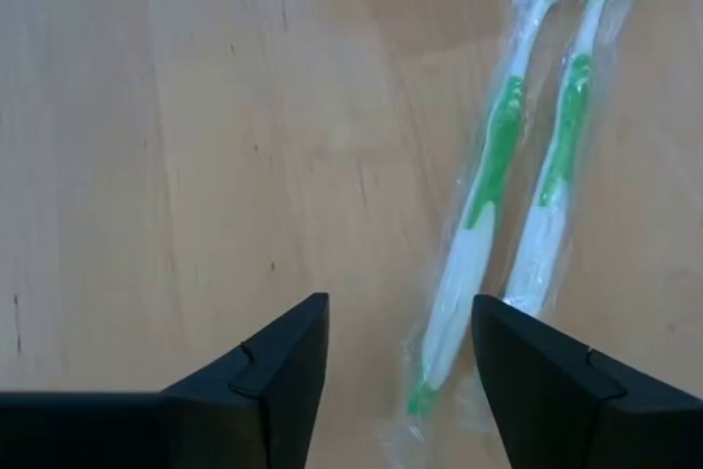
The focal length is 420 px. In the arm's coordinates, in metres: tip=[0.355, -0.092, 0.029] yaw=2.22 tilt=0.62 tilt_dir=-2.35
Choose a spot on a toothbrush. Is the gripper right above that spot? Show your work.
Toothbrush: pixel (465, 271)
Going straight down, the gripper lands at: (401, 321)
Error right in the image ≈ 0.021 m
Error up in the image ≈ 0.016 m
Image right, in the arm's axes = (cos(yaw), sin(yaw)) = (cos(2.22), sin(2.22)) = (-0.605, 0.797)
Image up, in the arm's axes = (-sin(yaw), cos(yaw)) = (-0.797, -0.605)
Move = error right × image right + error up × image up = 0.021 × (-0.605, 0.797) + 0.016 × (-0.797, -0.605) = (-0.025, 0.007) m
Goal = tip + move = (0.355, -0.092) + (-0.025, 0.007) = (0.330, -0.085) m
Length of the move = √((-0.025)² + 0.007²) = 0.026 m
Lined up (within 0.02 m)? 0.026 ≥ 0.02, so no
